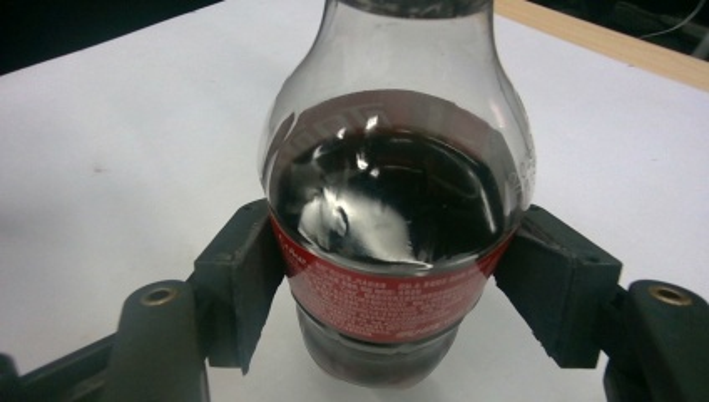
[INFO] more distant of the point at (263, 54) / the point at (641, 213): the point at (263, 54)
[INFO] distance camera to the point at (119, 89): 13.1 inches
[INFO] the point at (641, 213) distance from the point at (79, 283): 13.3 inches
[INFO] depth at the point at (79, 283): 8.2 inches
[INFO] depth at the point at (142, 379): 1.9 inches
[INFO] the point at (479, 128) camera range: 2.8 inches
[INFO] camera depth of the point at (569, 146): 10.3 inches
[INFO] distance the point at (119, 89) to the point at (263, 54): 5.4 inches
